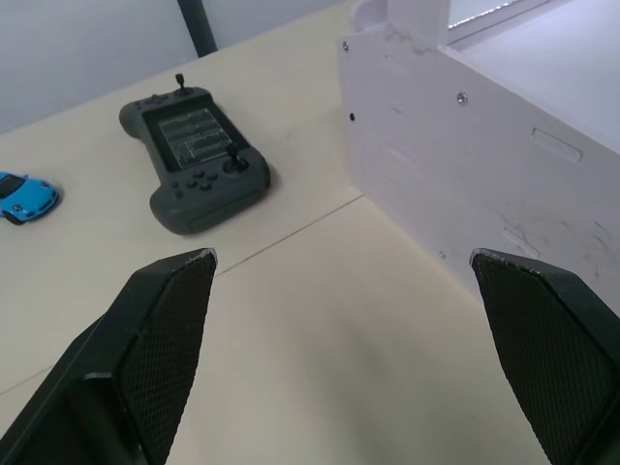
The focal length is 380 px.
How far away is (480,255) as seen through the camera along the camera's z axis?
0.316 ft

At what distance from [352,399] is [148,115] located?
1.025 ft

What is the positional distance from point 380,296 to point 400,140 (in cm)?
9.4

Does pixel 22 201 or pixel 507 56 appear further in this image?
pixel 22 201

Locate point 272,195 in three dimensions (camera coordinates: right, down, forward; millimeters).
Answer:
(-29, -28, 314)

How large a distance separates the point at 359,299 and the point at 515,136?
0.131 m

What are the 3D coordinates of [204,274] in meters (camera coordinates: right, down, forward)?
(-0.025, 0.011, 0.093)

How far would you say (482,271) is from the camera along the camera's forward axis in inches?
3.73

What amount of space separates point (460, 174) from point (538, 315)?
0.393 ft

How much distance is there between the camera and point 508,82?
0.138 m

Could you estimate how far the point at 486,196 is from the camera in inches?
6.76

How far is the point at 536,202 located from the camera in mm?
148

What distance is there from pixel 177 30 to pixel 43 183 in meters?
0.374

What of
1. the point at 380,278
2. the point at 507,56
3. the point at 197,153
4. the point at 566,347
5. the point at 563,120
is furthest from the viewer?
the point at 197,153

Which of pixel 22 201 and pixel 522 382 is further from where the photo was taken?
pixel 22 201

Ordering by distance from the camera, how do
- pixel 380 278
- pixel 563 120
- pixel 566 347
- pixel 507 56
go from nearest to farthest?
pixel 566 347 < pixel 563 120 < pixel 507 56 < pixel 380 278

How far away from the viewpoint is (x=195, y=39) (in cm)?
61.2

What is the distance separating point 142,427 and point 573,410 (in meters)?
0.071

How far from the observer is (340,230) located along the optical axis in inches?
10.90

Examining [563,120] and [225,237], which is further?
[225,237]

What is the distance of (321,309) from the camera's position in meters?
0.236

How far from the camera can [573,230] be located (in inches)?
5.47

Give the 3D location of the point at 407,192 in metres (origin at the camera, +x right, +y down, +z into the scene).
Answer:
(0.061, -0.023, 0.235)
